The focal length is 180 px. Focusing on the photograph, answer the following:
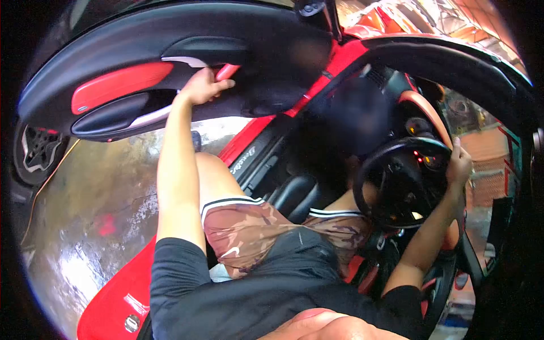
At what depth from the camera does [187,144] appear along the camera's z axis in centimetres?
31.6

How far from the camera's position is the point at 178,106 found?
1.000 ft

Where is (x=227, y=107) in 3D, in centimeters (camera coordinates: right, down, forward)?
(-17.0, -21.7, 53.6)

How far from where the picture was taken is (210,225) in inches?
17.32

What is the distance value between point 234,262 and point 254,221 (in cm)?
13.2

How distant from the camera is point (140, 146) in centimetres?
80.4

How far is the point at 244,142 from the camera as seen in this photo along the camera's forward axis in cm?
76.5

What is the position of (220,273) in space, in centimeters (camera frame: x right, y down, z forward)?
(-15.6, 27.1, 39.9)

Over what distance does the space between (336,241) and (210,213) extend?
41.1cm

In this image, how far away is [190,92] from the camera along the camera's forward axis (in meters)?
0.32

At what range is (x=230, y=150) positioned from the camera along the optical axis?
0.75 metres

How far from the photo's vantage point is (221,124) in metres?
1.43

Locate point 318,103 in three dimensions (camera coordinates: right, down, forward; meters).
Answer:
(0.191, -0.329, 0.760)

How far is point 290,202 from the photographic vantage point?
0.68m
